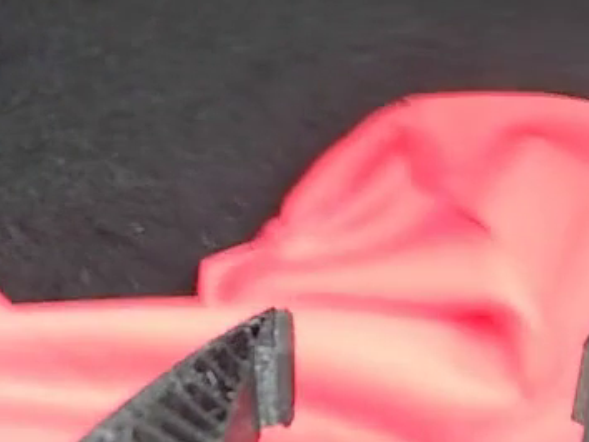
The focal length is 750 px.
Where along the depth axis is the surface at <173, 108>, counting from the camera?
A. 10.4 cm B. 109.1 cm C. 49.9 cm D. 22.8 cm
D.

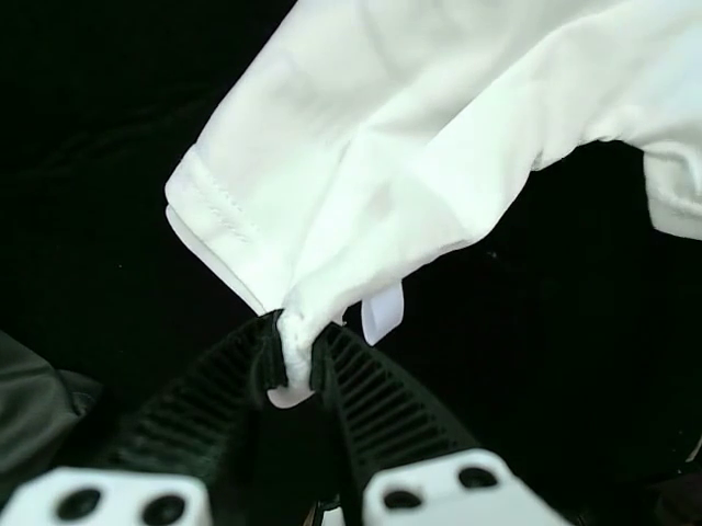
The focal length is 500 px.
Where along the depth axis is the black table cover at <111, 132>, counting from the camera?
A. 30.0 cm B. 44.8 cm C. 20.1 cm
C.

